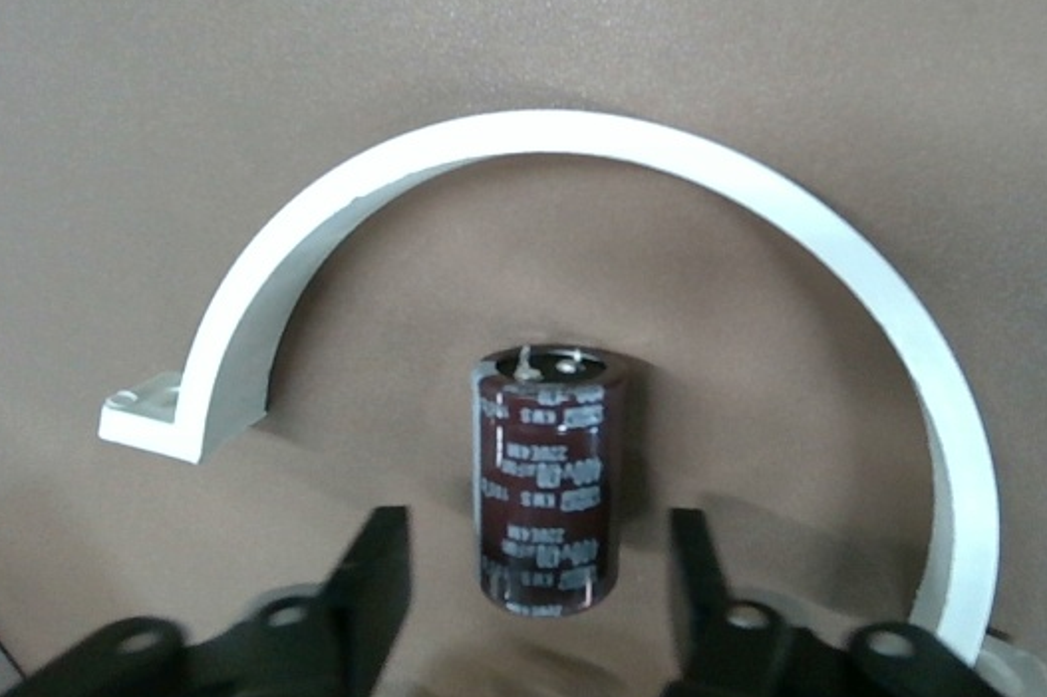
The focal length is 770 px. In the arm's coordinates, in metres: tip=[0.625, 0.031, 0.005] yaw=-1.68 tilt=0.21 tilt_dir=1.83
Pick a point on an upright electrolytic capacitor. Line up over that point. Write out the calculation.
Upright electrolytic capacitor: at (547, 479)
Where the gripper would land: (536, 573)
Error right in the image ≈ 0.009 m
Error up in the image ≈ 0.030 m
Image right, in the arm's axes = (cos(yaw), sin(yaw)) = (cos(-1.68), sin(-1.68)) = (-0.109, -0.994)
Image up, in the arm's axes = (-sin(yaw), cos(yaw)) = (0.994, -0.109)
Move = error right · image right + error up · image up = 0.009 · (-0.109, -0.994) + 0.030 · (0.994, -0.109) = (0.029, -0.012) m
New position = tip + move = (0.625, 0.031) + (0.029, -0.012) = (0.654, 0.019) m
Distance to move = √(0.029² + (-0.012)²) = 0.031 m
Already lined up (within 0.02 m)? 0.031 ≥ 0.02, so no
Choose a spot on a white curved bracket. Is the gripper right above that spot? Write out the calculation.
White curved bracket: at (598, 145)
Where the gripper would land: (536, 573)
Error right in the image ≈ 0.018 m
Error up in the image ≈ 0.090 m
Image right, in the arm's axes = (cos(yaw), sin(yaw)) = (cos(-1.68), sin(-1.68)) = (-0.109, -0.994)
Image up, in the arm's axes = (-sin(yaw), cos(yaw)) = (0.994, -0.109)
Move = error right · image right + error up · image up = 0.018 · (-0.109, -0.994) + 0.090 · (0.994, -0.109) = (0.087, -0.028) m
New position = tip + move = (0.625, 0.031) + (0.087, -0.028) = (0.712, 0.003) m
Distance to move = √(0.087² + (-0.028)²) = 0.091 m
Lined up (within 0.02 m)? 0.091 ≥ 0.02, so no
